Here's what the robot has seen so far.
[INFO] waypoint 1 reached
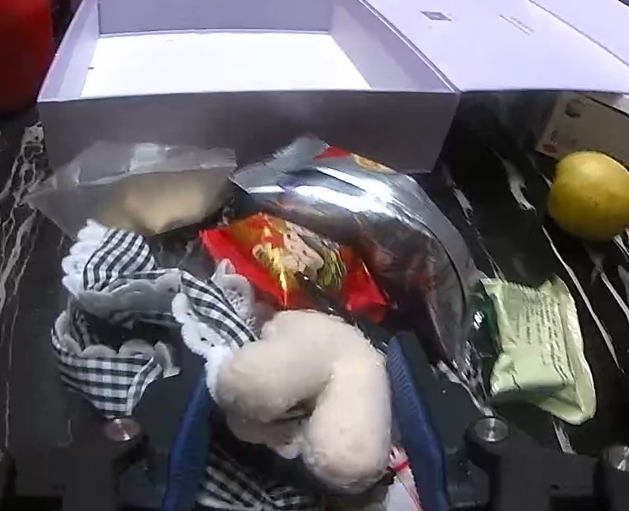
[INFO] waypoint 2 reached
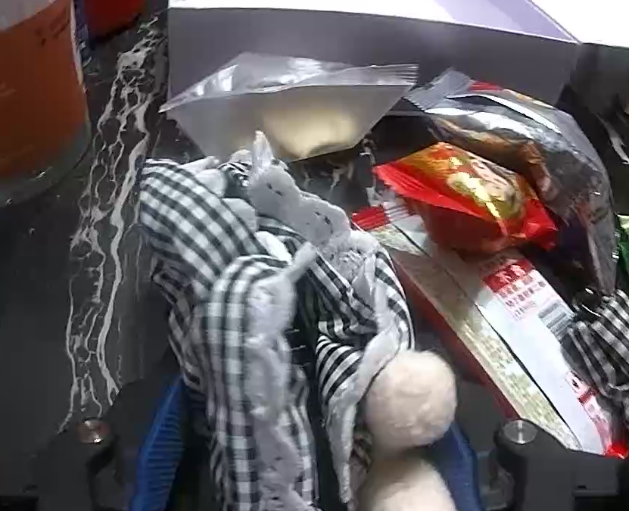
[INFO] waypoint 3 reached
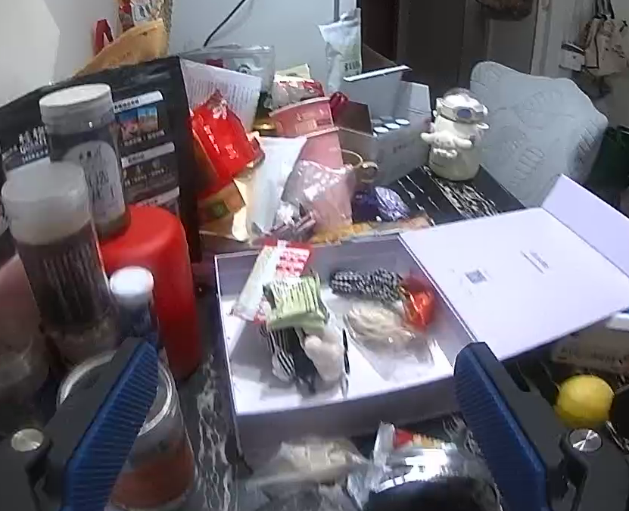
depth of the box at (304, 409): 350 mm
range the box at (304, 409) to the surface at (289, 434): 34 mm
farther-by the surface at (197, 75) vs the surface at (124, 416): 547 mm
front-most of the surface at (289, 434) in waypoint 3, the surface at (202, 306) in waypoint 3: the surface at (289, 434) in waypoint 3
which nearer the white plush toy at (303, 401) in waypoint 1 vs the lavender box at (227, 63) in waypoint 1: the white plush toy
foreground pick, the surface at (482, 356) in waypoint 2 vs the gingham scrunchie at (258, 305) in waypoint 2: the gingham scrunchie at (258, 305) in waypoint 2
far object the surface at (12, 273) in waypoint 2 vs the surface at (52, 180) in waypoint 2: the surface at (52, 180) in waypoint 2
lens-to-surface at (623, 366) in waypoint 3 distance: 424 mm
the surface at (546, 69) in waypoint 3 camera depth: 1846 mm
